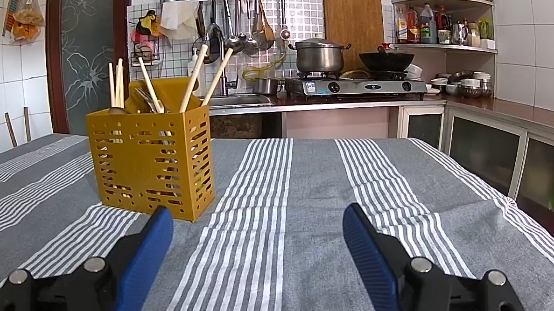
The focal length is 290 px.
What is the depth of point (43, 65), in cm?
149.9
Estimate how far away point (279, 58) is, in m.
1.668
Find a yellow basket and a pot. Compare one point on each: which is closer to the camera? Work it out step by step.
Yellow basket: pixel (152, 159), depth ≈ 31.8 cm
Pot: pixel (316, 54), depth ≈ 133.4 cm
Compare the depths: 31.8 < 133.4
Closer: yellow basket
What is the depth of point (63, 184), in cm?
40.2
